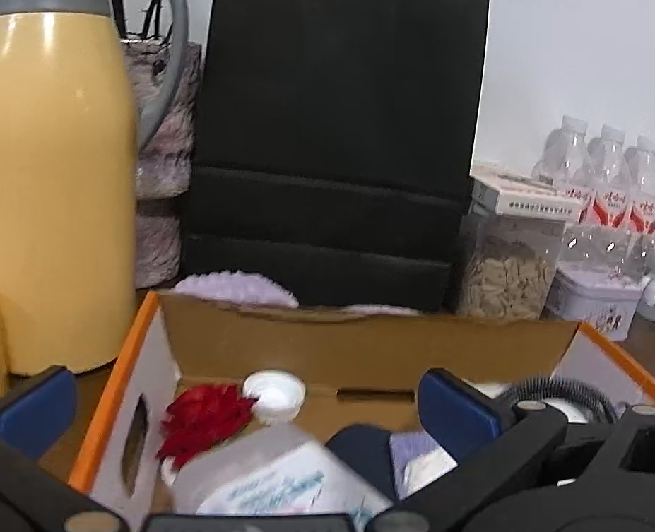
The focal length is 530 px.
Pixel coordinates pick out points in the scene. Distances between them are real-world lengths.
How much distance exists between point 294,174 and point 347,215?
6.1cm

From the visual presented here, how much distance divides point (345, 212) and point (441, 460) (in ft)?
0.904

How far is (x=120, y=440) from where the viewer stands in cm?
21.3

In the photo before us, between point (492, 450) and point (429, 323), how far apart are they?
0.279 meters

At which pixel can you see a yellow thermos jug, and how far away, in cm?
[44, 176], 28.5 cm

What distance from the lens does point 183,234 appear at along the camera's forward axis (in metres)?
0.481

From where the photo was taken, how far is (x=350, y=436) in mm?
288

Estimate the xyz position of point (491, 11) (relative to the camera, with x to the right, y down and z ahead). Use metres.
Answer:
(0.196, -0.283, 0.528)

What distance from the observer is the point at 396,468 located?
10.00 inches

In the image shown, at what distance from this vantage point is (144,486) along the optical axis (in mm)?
233

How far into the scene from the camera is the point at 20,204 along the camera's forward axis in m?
0.284

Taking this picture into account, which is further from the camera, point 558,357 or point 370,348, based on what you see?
point 558,357

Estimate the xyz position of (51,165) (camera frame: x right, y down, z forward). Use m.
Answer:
(-0.167, -0.062, 0.286)

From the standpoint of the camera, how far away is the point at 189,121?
45.8 cm

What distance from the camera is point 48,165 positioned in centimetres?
28.4

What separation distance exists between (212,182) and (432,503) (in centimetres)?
42.6

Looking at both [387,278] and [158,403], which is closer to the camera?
[158,403]

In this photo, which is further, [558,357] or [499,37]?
[499,37]
